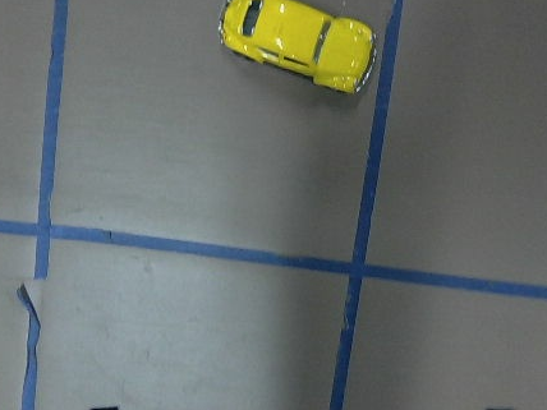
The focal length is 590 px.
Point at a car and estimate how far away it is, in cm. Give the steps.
Position in the image: (269, 28)
Opposite edges: (223, 11), (372, 65)
Size in pixels = sqrt((372 - 223)^2 + (65 - 11)^2) = 158 px
Real size: about 11.2 cm
Distance from the camera = focal length * real size / size in pixels = 590 * 11.2 / 158 = 41.8 cm
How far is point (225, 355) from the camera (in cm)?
46.6
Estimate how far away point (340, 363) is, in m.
0.47
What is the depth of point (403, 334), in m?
0.46
